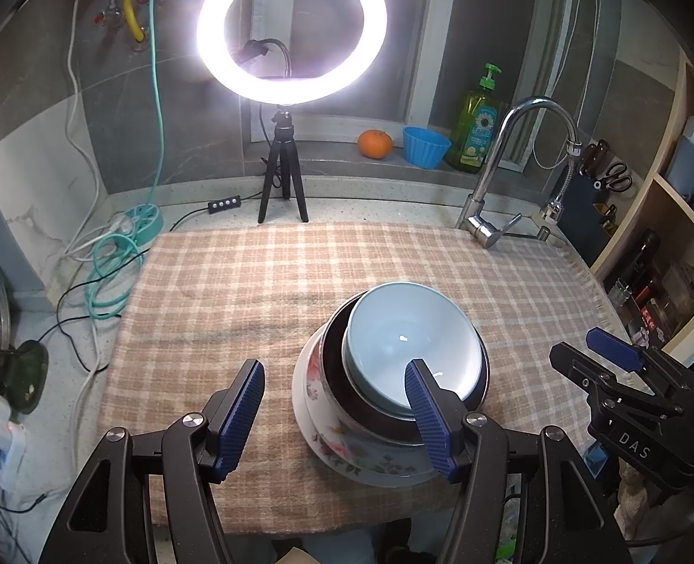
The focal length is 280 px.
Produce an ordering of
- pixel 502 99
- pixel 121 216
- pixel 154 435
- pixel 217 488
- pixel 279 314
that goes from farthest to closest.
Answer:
pixel 502 99
pixel 121 216
pixel 279 314
pixel 217 488
pixel 154 435

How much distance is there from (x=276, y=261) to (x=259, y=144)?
34.8 cm

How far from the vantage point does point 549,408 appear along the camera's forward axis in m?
0.29

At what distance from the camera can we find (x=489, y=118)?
1.647 feet

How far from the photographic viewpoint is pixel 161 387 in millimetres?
252

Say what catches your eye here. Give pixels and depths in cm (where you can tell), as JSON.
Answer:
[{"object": "tripod", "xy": [285, 179]}, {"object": "light blue bowl", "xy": [409, 335], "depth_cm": 22.8}, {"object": "dark metal bowl", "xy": [336, 353], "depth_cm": 20.5}, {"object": "soap bottle", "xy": [476, 124], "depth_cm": 51.6}]

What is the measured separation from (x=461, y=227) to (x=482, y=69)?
0.45 meters

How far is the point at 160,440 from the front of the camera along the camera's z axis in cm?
6.2

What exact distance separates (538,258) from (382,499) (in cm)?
55.5

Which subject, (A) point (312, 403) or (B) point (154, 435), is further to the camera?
(A) point (312, 403)

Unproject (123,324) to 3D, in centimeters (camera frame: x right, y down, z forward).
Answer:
(-29.2, 5.4, 28.1)

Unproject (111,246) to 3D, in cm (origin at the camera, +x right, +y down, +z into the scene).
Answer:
(-46.4, -7.4, 41.3)

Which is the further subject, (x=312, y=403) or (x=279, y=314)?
(x=279, y=314)

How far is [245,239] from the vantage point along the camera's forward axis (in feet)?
1.41

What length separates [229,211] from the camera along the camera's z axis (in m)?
0.53

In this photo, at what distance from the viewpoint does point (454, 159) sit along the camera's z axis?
60.3 cm

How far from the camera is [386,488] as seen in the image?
0.22 m

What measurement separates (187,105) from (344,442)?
581 millimetres
